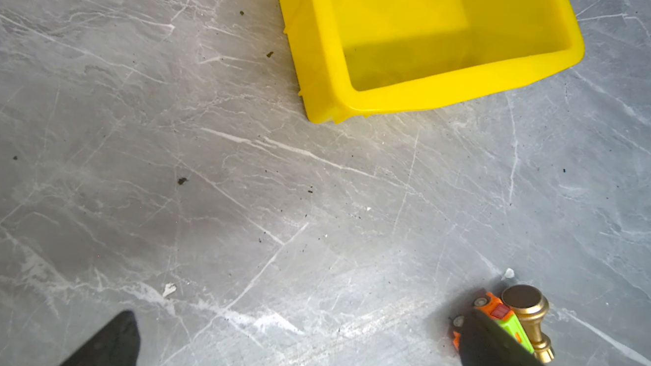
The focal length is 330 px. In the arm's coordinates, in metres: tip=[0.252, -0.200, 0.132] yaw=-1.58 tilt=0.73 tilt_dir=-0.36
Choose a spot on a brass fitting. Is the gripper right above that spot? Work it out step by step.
Brass fitting: pixel (522, 297)
Going straight down, the gripper lands at: (252, 268)
Offset right in the image ≈ 0.189 m
Offset up in the image ≈ -0.023 m
Image right, in the arm's axes = (cos(yaw), sin(yaw)) = (cos(-1.58), sin(-1.58)) = (-0.009, -1.000)
Image up, in the arm's axes = (-sin(yaw), cos(yaw)) = (1.000, -0.009)
Move = offset right × image right + offset up × image up = 0.189 × (-0.009, -1.000) + (-0.023) × (1.000, -0.009) = (-0.025, -0.189) m
Target = tip + move = (0.252, -0.200) + (-0.025, -0.189) = (0.227, -0.389) m
Distance to move = √((-0.025)² + (-0.189)²) = 0.191 m
Lined up (within 0.02 m)? 0.191 ≥ 0.02, so no
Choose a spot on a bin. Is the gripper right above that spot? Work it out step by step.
Bin: pixel (427, 11)
Going straight down, the gripper lands at: (252, 268)
Offset right in the image ≈ 0.135 m
Offset up in the image ≈ 0.184 m
Image right, in the arm's axes = (cos(yaw), sin(yaw)) = (cos(-1.58), sin(-1.58)) = (-0.009, -1.000)
Image up, in the arm's axes = (-sin(yaw), cos(yaw)) = (1.000, -0.009)
Move = offset right × image right + offset up × image up = 0.135 × (-0.009, -1.000) + 0.184 × (1.000, -0.009) = (0.183, -0.137) m
Target = tip + move = (0.252, -0.200) + (0.183, -0.137) = (0.435, -0.337) m
Distance to move = √(0.183² + (-0.137)²) = 0.229 m
Lined up (within 0.02 m)? 0.229 ≥ 0.02, so no
